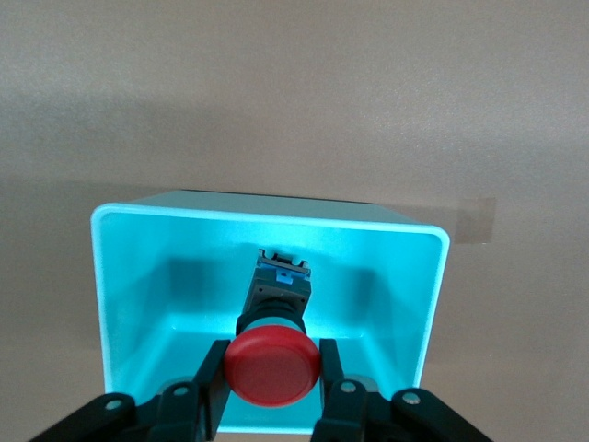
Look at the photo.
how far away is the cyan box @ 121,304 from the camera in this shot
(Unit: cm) Around 15.9 centimetres
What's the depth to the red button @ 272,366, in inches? Around 5.3 inches
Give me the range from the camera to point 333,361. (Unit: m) Around 0.138 metres
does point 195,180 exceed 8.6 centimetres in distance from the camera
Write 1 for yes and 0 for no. 1
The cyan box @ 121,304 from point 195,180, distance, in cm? Around 7.8 centimetres
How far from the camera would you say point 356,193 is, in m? Around 0.211 metres
